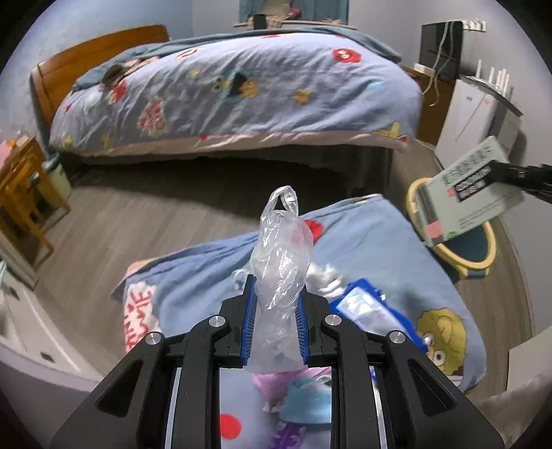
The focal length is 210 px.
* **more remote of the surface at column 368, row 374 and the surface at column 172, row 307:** the surface at column 172, row 307
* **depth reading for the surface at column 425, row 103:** 95.1 cm
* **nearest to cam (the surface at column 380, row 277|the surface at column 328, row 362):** the surface at column 328, row 362
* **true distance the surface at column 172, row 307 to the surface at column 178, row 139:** 56.9 cm
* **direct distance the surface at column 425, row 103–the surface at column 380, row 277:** 137.9 cm
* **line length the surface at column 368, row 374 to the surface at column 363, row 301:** 18.7 cm
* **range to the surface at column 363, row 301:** 21.7 cm
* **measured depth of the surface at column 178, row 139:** 61.1 cm
